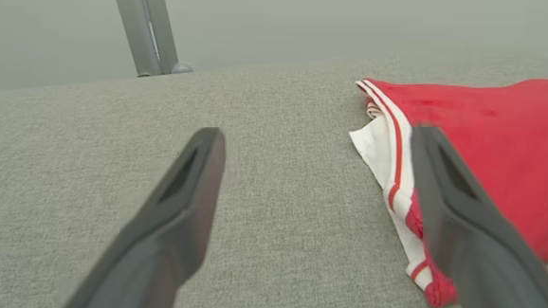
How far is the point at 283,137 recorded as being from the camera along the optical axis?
1.131 ft

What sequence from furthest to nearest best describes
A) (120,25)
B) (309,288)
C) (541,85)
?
(120,25)
(541,85)
(309,288)

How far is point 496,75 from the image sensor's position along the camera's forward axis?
1.335 feet

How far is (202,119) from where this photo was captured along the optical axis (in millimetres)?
373

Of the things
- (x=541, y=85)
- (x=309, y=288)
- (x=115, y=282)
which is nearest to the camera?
(x=115, y=282)

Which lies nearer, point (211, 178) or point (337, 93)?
point (211, 178)

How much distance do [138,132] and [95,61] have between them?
0.430m

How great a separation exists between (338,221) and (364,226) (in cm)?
1.5

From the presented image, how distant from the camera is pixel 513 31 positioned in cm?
74.1

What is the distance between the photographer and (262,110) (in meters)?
0.378

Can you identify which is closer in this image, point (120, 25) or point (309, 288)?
point (309, 288)

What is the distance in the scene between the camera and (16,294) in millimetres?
256

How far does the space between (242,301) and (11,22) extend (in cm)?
64.2

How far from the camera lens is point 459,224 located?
8.1cm

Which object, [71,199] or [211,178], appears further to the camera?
[71,199]

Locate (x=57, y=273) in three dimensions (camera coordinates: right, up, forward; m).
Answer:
(-0.117, -0.064, 0.264)

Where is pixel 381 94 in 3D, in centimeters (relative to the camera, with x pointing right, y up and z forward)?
(8.1, 4.5, 34.5)

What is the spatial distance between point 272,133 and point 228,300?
143 mm

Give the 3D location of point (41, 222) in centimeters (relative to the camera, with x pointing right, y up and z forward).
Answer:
(-14.2, -4.1, 29.6)

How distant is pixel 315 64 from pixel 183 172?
0.360 m

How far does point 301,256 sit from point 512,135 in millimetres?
147

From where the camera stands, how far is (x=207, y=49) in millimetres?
733

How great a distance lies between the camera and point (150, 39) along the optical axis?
71.5cm
